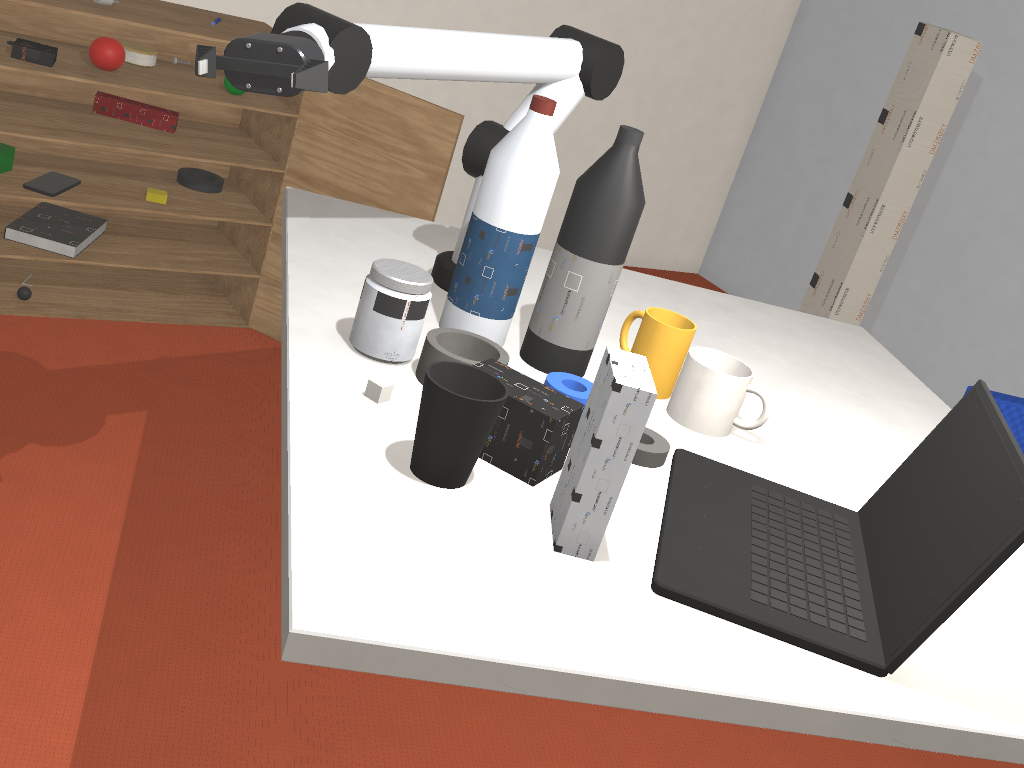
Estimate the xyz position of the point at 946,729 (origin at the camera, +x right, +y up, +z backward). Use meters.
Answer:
(0.374, -0.297, -1.060)

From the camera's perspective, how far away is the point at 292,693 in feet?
6.034

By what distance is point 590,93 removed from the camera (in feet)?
5.535

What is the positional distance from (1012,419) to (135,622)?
2142 mm

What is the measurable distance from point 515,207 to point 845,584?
0.582 metres

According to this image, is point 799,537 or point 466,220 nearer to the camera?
point 799,537

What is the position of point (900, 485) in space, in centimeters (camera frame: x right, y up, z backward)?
(42.0, -11.0, -133.2)

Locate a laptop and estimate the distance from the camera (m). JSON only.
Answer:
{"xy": [844, 555], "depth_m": 1.279}

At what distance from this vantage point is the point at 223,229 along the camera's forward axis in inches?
124.29

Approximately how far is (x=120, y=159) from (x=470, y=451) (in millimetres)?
2117

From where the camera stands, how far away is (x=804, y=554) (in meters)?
1.254

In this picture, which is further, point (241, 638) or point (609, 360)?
point (241, 638)

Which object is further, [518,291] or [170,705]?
[170,705]

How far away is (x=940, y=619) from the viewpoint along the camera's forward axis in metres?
1.069

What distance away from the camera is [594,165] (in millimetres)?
1468

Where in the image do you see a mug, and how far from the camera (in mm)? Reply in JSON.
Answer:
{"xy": [714, 393], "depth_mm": 1483}

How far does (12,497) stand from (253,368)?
81.7 centimetres

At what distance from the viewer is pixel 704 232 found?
4732 mm

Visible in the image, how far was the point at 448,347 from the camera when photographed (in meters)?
1.433
